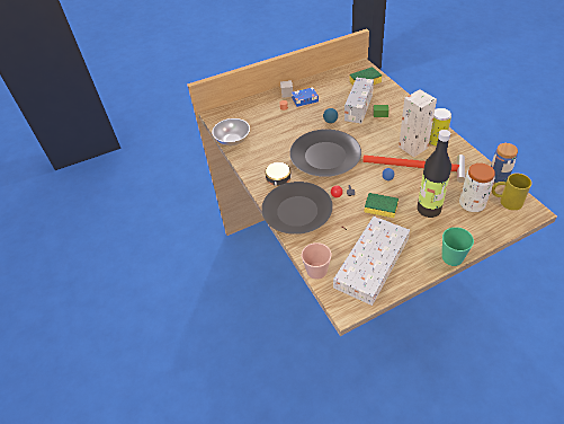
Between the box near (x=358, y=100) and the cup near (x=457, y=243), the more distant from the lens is the box.
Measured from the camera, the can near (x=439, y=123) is 1.6 m away.
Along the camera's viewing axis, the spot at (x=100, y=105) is 2.8 m out.
